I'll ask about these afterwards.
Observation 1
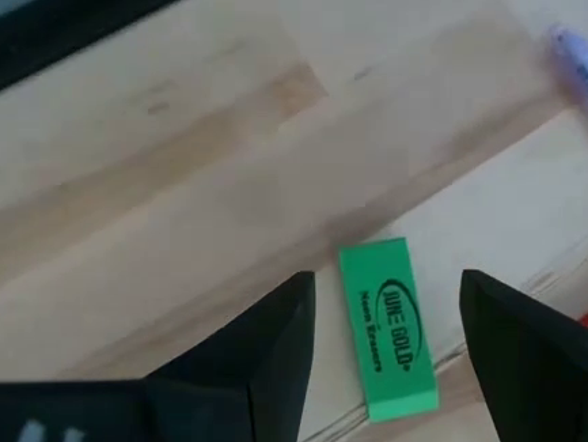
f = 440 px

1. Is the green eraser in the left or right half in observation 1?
Right.
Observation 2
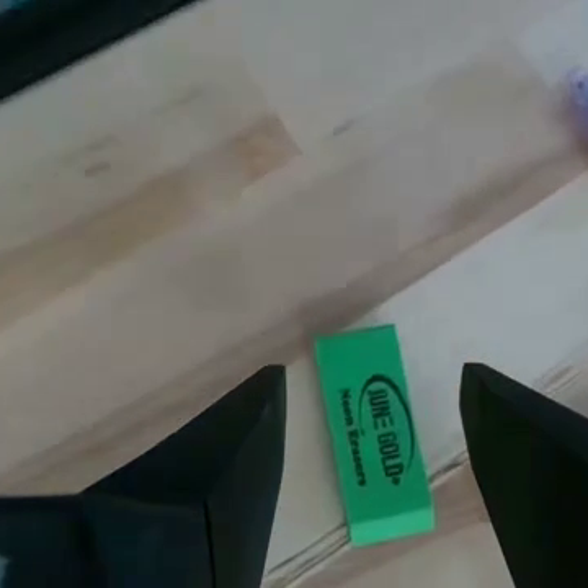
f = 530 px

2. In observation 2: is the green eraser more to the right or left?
Right.
